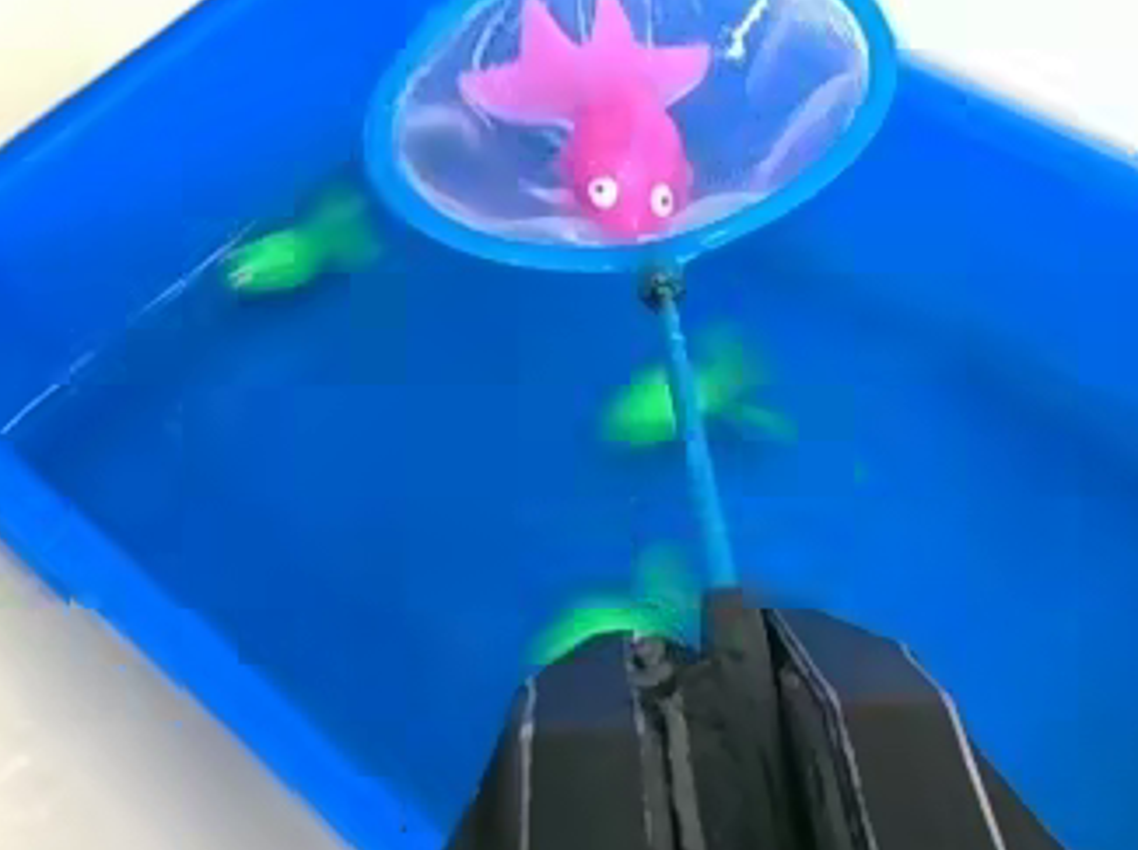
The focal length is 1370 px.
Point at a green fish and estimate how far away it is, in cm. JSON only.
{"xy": [274, 264], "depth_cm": 32.9}
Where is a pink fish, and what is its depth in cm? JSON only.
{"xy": [611, 89], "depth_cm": 19.3}
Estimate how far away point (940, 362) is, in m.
0.294
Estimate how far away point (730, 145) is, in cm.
18.7
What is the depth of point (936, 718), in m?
0.072
